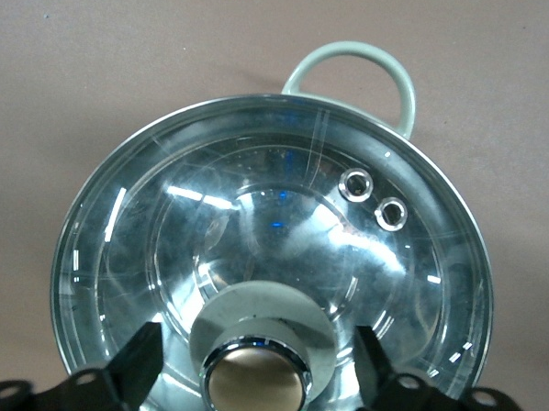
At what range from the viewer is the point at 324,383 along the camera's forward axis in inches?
7.08

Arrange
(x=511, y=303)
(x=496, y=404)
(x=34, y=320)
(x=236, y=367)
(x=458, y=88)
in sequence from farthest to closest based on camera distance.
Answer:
(x=34, y=320) > (x=511, y=303) > (x=458, y=88) > (x=236, y=367) > (x=496, y=404)

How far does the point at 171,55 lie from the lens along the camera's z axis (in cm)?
30.1

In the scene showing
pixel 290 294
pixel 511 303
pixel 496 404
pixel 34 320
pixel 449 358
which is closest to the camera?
pixel 496 404

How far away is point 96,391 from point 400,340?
173 mm

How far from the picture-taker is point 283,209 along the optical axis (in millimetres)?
233

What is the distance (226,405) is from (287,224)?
0.114m

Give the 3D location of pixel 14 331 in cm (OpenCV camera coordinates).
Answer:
(-26.0, 12.6, 35.5)

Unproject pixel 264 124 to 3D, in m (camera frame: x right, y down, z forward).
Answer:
(-0.005, -0.043, 0.189)

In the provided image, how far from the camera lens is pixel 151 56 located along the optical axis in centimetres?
30.2

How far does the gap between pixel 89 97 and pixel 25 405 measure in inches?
10.88

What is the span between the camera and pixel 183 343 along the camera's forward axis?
0.730 ft

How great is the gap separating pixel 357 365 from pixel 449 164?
22.2 centimetres

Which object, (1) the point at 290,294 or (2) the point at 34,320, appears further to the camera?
(2) the point at 34,320

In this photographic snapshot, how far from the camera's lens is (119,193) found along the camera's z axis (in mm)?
198

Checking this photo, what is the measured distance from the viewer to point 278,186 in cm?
22.7

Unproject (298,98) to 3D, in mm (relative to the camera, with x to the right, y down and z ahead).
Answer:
(12, -53, 177)

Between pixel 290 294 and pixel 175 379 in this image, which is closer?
pixel 290 294

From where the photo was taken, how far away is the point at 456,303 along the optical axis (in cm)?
19.1

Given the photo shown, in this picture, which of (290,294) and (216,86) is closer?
(290,294)

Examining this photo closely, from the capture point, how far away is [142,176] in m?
0.199

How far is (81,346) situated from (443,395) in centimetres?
18.9

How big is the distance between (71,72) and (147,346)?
0.273 m
